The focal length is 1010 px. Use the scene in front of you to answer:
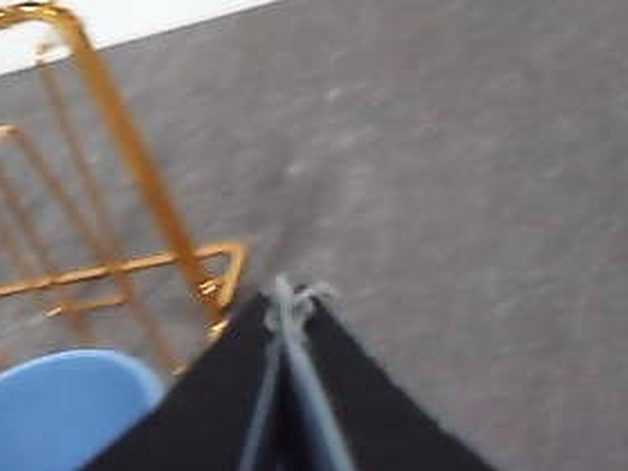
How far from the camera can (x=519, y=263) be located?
0.440 metres

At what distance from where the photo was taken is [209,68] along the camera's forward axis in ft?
2.336

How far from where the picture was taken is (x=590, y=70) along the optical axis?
54.6 centimetres

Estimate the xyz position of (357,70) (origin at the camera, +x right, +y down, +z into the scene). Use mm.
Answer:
(28, -105, 638)

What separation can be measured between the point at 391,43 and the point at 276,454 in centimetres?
55.7

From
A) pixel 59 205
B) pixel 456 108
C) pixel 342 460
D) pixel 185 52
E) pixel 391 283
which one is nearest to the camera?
pixel 342 460

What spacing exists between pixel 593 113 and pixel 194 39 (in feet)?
1.187

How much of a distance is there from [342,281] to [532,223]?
9.0 centimetres

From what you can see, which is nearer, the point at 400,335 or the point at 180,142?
the point at 400,335

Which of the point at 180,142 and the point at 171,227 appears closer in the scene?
the point at 171,227

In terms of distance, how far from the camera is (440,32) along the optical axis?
0.642 metres

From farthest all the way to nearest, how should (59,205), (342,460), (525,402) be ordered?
1. (59,205)
2. (525,402)
3. (342,460)

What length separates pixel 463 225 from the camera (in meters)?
0.473

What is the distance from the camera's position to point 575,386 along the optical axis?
376 mm

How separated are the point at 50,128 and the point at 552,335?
439 mm

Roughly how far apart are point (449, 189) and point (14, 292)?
0.785 ft

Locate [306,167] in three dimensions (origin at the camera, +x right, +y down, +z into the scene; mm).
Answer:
(-4, -38, 559)

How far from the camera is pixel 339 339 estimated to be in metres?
0.114

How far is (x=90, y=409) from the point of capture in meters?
0.308

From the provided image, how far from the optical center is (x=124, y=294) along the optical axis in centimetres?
48.6

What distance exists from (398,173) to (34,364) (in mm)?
265

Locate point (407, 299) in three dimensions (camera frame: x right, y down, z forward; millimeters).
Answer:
(40, 27, 444)

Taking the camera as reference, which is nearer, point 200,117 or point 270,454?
point 270,454
